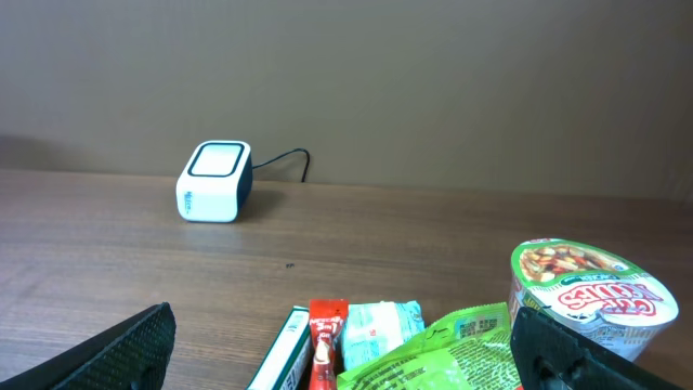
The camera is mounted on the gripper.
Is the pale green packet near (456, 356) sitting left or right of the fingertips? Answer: Looks like right.
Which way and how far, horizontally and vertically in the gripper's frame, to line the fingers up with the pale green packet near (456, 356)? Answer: You'd move 0.075 meters to the right and 0.123 meters down.
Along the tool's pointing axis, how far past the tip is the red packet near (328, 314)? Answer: Roughly 0.155 meters ahead of the tips.
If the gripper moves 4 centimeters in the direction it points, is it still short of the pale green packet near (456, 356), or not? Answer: Yep
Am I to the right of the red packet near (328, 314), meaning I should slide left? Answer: Yep
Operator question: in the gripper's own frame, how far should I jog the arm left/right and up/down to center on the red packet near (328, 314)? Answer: The in-plane displacement from the gripper axis to the red packet near (328, 314) amounts to 0.013 meters to the left and 0.144 meters down.
